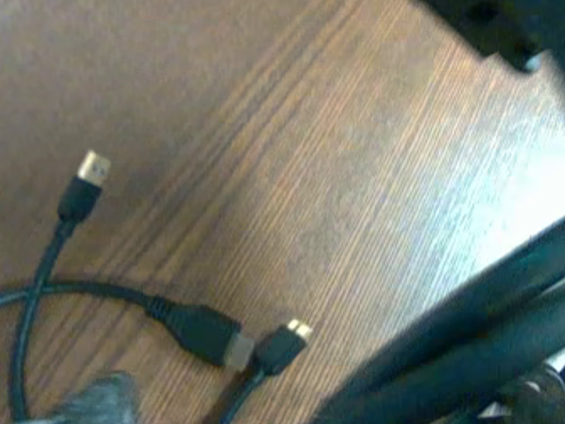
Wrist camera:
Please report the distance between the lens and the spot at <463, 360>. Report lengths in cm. 7.0 centimetres
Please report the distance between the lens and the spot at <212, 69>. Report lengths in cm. 32.4 centimetres
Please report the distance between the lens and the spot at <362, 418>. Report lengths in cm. 7.4 centimetres
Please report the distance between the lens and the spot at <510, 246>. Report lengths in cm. 29.4 centimetres
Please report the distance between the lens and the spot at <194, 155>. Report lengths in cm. 29.6 centimetres
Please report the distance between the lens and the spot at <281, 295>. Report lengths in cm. 26.6 centimetres
